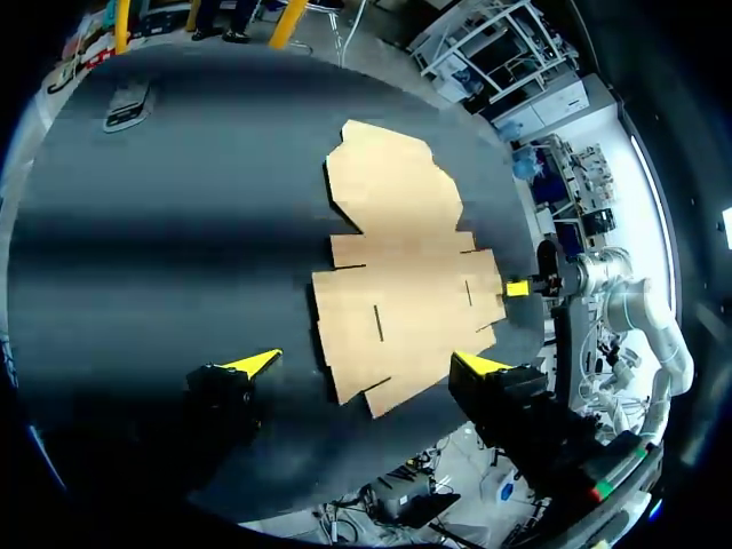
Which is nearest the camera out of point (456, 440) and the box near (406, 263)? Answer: The box near (406, 263)
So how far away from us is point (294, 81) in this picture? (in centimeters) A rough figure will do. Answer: Around 28 cm
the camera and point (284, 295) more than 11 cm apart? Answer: Yes
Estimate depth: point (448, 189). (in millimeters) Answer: Around 418 mm
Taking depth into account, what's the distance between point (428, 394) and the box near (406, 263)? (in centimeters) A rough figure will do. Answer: Around 19 cm
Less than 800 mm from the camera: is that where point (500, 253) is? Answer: Yes
